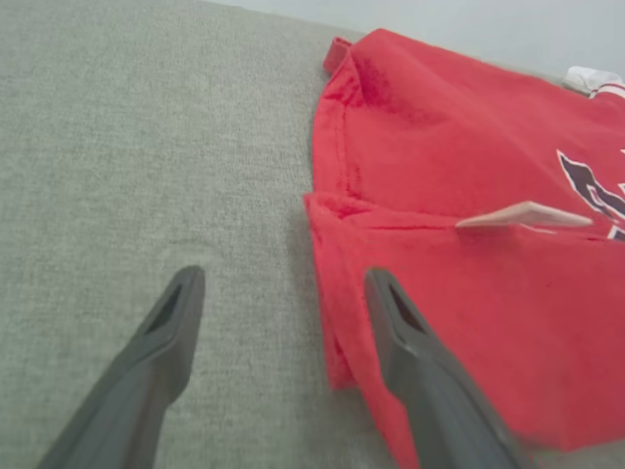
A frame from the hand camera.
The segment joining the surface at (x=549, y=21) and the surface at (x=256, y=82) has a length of 523 mm.
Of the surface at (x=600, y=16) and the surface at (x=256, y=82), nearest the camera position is the surface at (x=256, y=82).
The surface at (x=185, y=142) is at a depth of 167 mm.
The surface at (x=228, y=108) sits 192 mm from the camera.
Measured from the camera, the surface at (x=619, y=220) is 219 mm away.
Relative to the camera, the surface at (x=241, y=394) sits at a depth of 109 mm.
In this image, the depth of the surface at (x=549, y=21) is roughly 564 mm.
